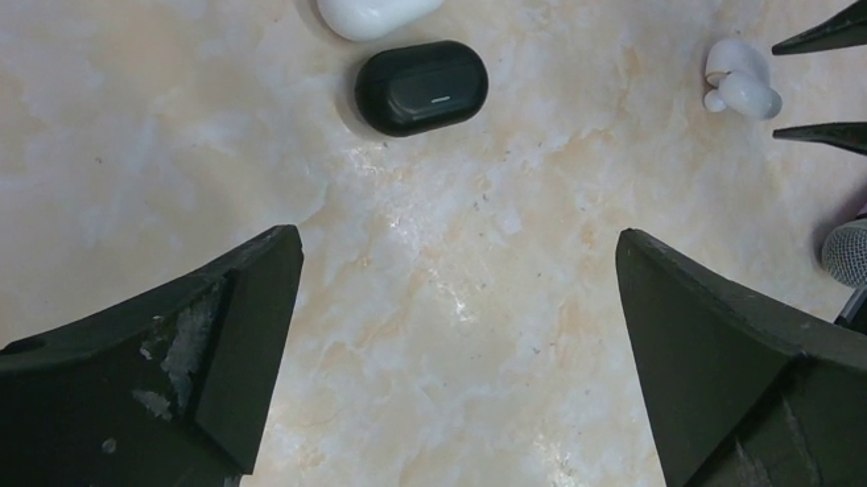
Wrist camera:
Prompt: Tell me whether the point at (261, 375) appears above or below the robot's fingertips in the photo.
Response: Below.

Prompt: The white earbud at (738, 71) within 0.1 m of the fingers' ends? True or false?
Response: False.

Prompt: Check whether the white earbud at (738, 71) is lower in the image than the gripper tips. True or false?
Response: False.

